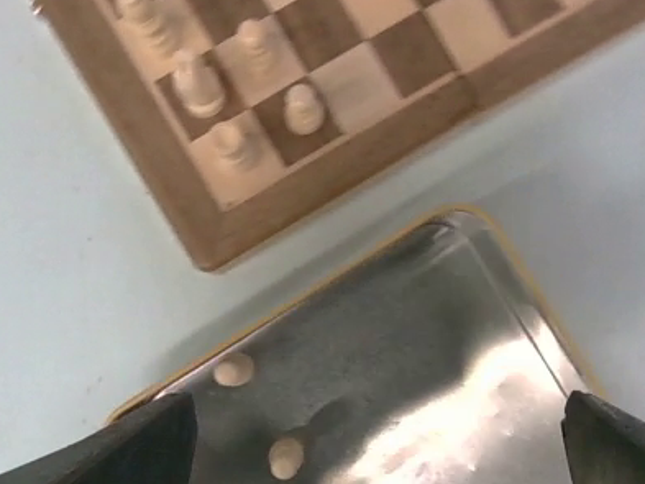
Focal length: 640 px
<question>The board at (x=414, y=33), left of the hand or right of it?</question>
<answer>Right</answer>
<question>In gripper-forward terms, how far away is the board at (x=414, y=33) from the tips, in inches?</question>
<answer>7.8 inches</answer>
